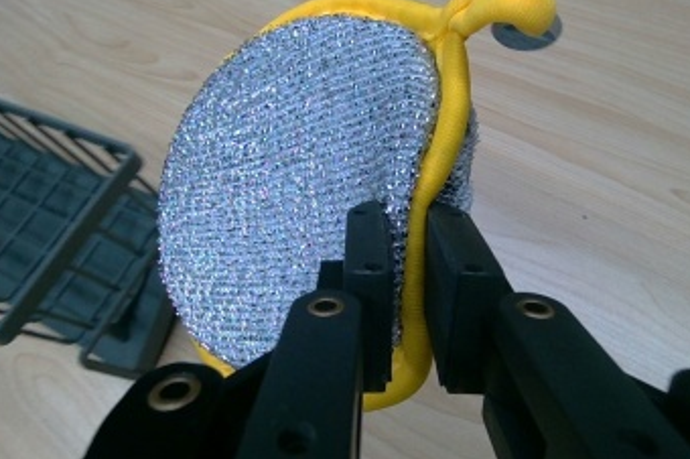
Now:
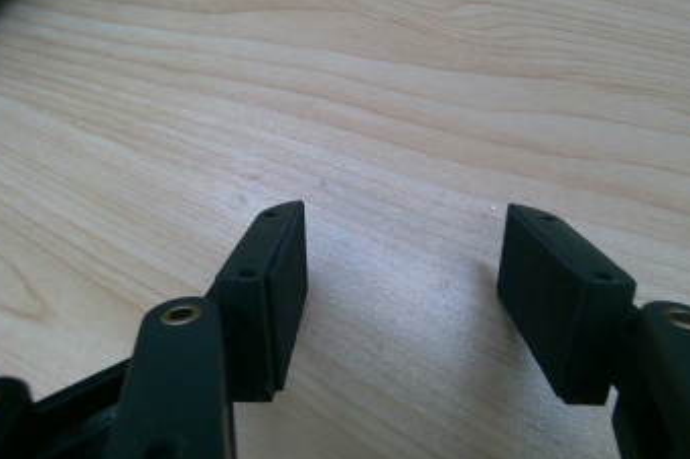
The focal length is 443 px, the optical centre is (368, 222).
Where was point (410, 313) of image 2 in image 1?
out of view
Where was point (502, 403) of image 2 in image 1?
out of view
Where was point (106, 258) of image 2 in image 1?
out of view
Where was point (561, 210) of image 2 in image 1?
out of view
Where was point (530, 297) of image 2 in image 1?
on the gripper
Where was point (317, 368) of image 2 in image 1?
out of view
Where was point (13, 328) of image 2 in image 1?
out of view
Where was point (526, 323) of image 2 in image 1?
on the gripper
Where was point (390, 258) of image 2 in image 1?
out of view
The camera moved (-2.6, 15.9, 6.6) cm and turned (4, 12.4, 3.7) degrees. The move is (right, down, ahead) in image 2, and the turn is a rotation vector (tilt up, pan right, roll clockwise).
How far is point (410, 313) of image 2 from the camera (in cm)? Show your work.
Same point in image 1: out of view, so can't triangulate
Estimated depth ≈ 10.6 cm
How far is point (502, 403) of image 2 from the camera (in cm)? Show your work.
Same point in image 1: out of view, so can't triangulate
Estimated depth ≈ 9.6 cm
